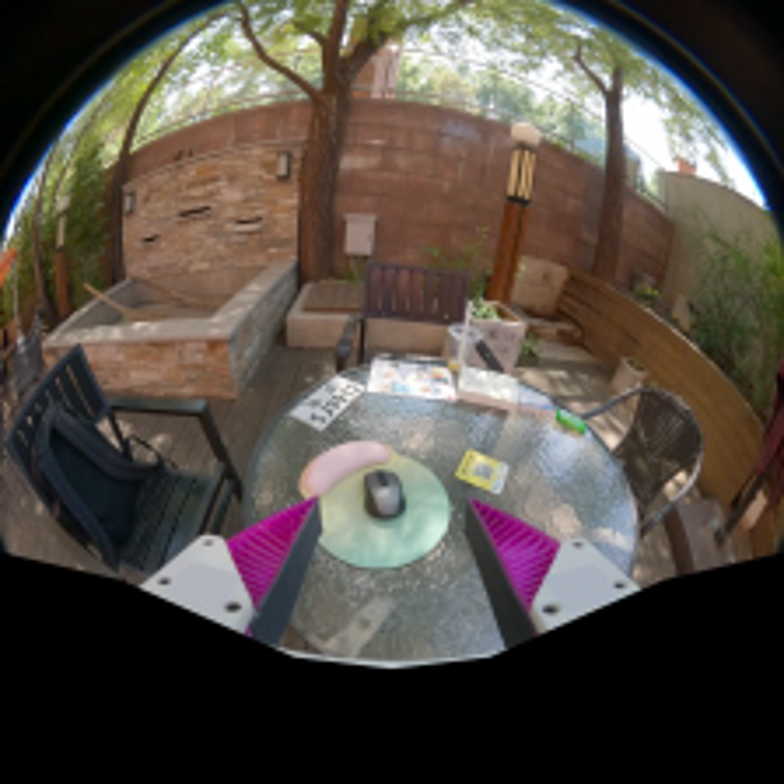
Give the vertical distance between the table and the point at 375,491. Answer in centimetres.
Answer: 3.9 centimetres.
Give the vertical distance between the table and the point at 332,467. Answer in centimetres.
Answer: 2.2 centimetres.
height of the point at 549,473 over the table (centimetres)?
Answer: 0.0 centimetres.
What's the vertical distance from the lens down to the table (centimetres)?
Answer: 41.6 centimetres.
